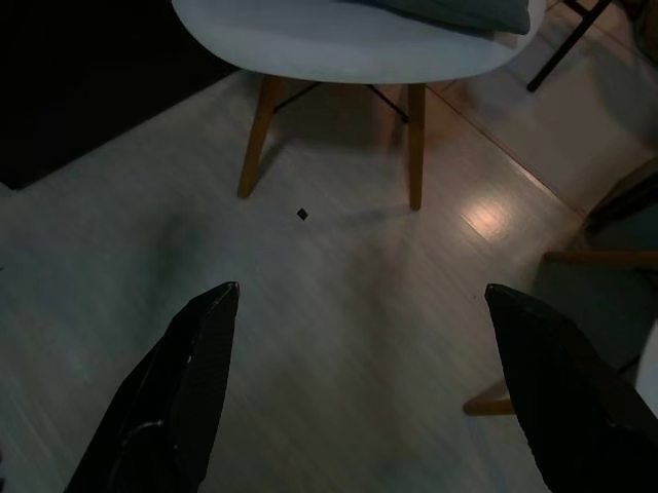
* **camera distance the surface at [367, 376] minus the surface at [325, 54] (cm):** 32
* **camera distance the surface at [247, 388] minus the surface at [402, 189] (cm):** -16
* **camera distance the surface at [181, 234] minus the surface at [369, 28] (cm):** 38
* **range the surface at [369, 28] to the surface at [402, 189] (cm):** 48
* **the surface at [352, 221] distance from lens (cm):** 88
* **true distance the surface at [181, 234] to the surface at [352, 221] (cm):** 35
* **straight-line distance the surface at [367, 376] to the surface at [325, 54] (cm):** 57
